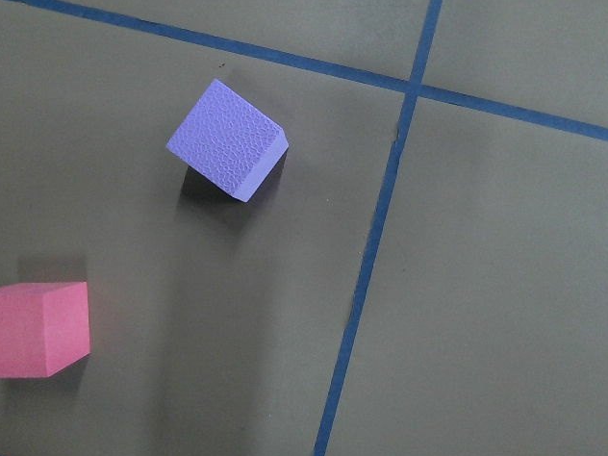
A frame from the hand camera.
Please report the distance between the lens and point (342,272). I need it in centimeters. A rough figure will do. 37 centimetres
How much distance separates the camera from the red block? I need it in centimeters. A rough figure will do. 31 centimetres
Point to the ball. not in the image
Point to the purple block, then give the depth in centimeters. (227,140), 31 centimetres
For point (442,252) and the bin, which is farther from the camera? not found
